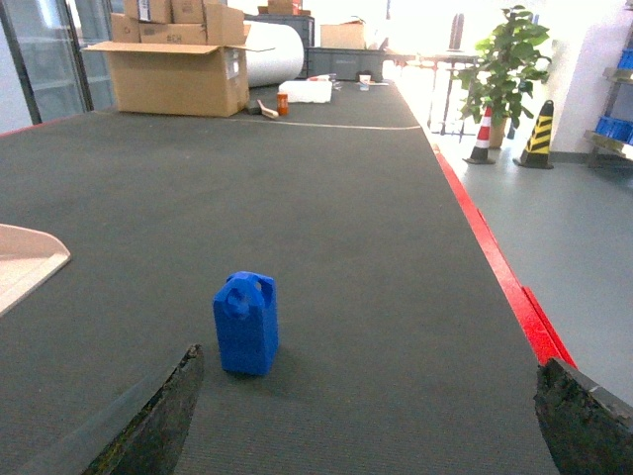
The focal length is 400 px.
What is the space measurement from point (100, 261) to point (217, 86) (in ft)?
3.62

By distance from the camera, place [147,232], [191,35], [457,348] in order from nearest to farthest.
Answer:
[457,348] → [147,232] → [191,35]

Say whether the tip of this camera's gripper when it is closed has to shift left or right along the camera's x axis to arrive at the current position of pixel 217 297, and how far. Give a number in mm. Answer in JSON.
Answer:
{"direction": "left", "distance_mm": 101}

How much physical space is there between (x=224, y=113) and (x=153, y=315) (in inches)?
48.22

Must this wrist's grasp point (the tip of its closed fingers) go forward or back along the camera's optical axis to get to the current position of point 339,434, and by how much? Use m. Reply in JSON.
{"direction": "forward", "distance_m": 0.214}

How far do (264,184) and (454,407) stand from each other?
629 millimetres

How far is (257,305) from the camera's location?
332 millimetres

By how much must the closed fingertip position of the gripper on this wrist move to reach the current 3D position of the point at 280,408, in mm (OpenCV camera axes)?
(-47, 115, 235)

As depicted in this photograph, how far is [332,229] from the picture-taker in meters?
0.67

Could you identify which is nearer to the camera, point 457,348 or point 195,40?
point 457,348

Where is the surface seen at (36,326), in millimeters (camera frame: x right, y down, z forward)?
(-313, 86, 423)

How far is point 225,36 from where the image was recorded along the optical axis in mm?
1422

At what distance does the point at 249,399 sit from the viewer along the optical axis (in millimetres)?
344

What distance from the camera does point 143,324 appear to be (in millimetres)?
431

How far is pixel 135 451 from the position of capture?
0.07m

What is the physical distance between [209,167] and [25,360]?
0.64 m

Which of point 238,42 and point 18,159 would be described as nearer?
point 18,159

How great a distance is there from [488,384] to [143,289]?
15.89 inches

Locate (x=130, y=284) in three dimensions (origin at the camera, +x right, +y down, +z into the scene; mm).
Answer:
(-248, 48, 499)

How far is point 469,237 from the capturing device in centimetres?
65.0

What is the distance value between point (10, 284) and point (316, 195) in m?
0.52

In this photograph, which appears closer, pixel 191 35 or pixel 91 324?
pixel 91 324

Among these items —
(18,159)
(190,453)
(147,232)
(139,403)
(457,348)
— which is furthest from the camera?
(18,159)

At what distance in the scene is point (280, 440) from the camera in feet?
1.02

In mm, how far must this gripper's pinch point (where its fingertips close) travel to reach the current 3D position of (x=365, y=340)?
325

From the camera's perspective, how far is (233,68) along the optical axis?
151.0 centimetres

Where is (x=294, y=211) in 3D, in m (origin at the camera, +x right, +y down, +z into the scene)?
(-0.056, -0.065, 0.728)
